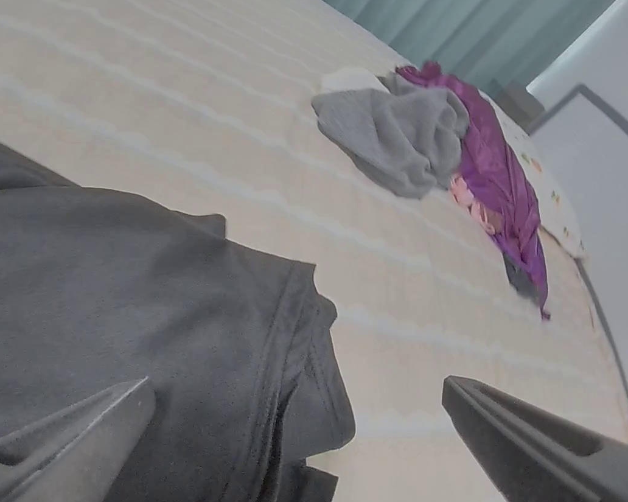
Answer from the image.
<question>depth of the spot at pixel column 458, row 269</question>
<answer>Approximately 36.4 cm.</answer>
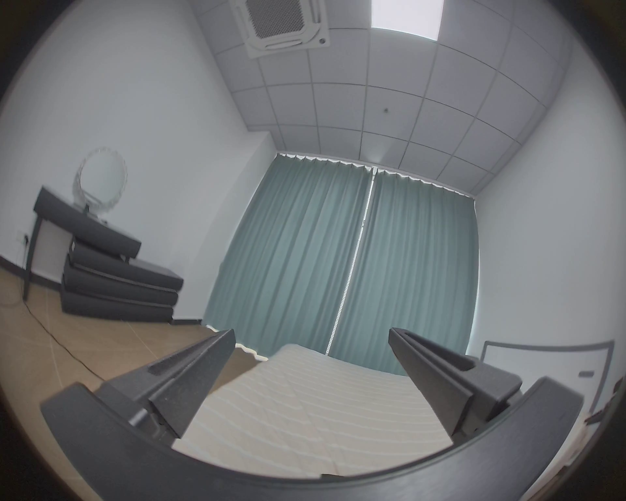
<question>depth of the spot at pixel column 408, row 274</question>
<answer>Approximately 177.6 cm.</answer>
